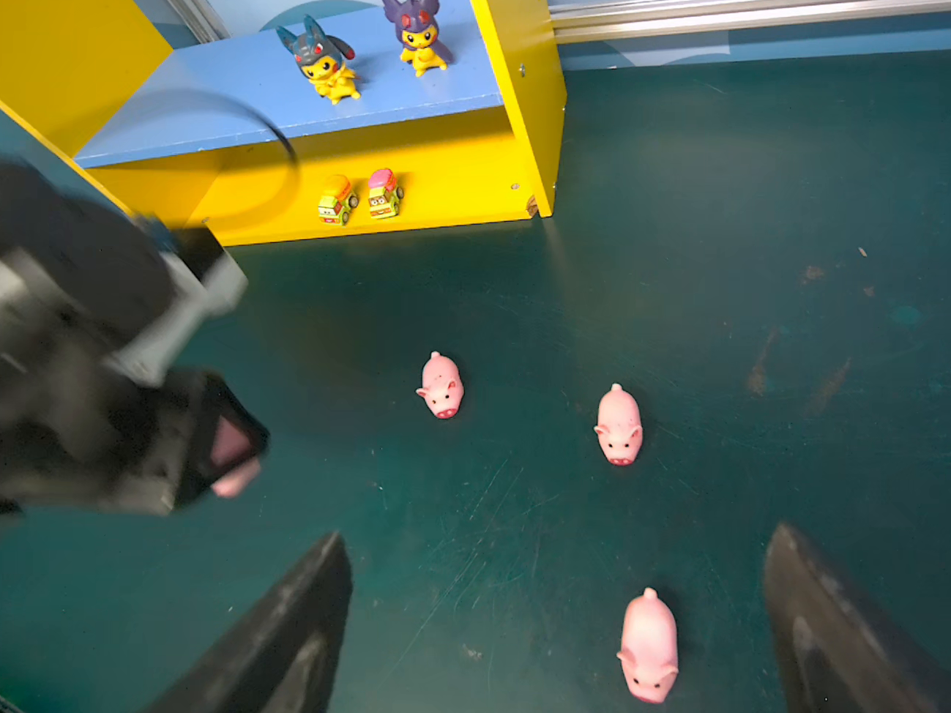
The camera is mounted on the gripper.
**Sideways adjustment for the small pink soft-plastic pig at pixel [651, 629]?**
Right 6.1 cm

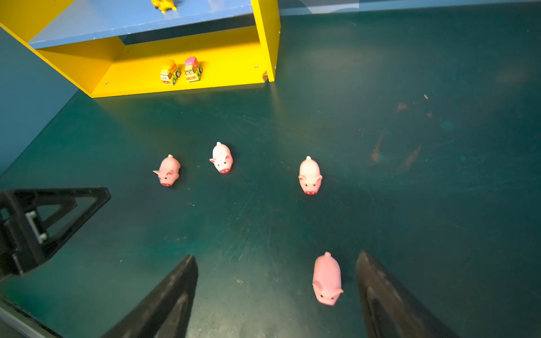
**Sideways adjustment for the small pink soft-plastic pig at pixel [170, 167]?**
Left 18.0 cm

